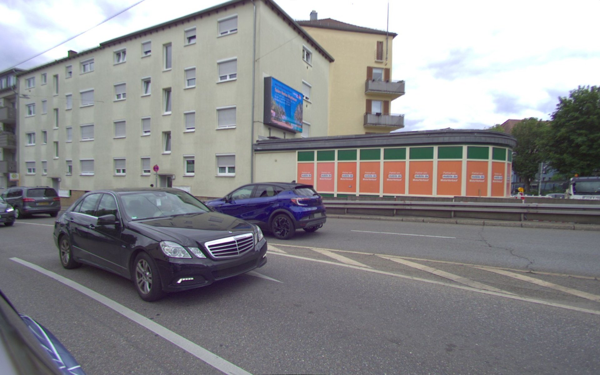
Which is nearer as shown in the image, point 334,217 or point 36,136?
point 334,217

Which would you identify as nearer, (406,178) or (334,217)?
(334,217)

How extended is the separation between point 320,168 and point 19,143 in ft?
115

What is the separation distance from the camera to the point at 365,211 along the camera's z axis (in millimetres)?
13343

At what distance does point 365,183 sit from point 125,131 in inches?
765

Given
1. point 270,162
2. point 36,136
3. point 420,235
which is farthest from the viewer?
point 36,136

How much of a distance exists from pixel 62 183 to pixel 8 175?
11511 millimetres

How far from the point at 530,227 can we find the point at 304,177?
10001mm

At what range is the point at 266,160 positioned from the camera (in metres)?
18.1

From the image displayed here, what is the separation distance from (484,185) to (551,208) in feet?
11.4

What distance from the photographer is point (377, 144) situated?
1482 cm

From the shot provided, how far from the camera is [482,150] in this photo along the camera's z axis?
13441 millimetres

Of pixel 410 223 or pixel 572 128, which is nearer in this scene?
pixel 410 223

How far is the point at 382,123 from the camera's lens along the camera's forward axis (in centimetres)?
2758

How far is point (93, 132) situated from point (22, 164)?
1301cm

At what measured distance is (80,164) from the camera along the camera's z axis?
27655mm

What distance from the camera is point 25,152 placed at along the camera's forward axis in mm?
32442

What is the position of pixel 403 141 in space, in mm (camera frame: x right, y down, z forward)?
(4937, -2012, 14271)

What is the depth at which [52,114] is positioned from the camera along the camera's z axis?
97.6 ft

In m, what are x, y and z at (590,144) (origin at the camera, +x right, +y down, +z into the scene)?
(32.36, -4.52, 34.21)

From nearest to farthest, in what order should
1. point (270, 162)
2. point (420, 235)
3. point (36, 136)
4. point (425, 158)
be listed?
1. point (420, 235)
2. point (425, 158)
3. point (270, 162)
4. point (36, 136)

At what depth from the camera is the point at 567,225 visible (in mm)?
9649

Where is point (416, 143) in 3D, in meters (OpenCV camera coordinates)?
(5.50, -1.89, 14.17)
